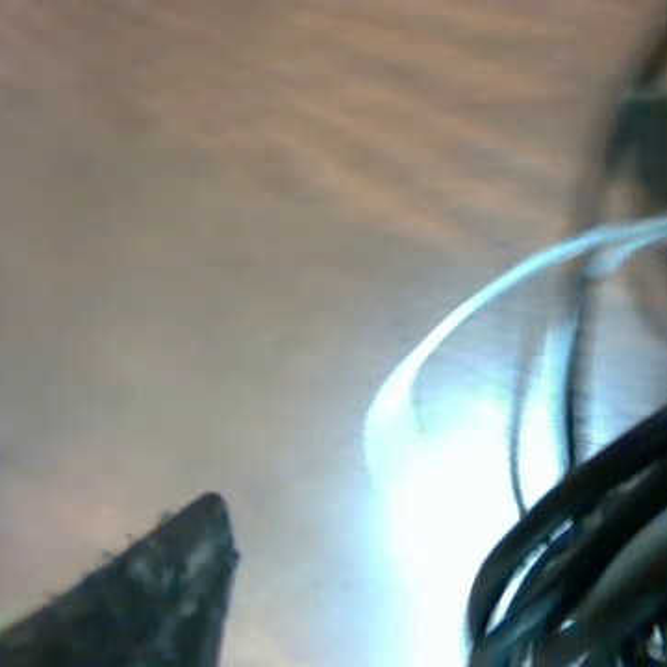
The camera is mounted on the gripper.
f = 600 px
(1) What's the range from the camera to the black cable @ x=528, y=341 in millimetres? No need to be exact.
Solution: About 178 mm.
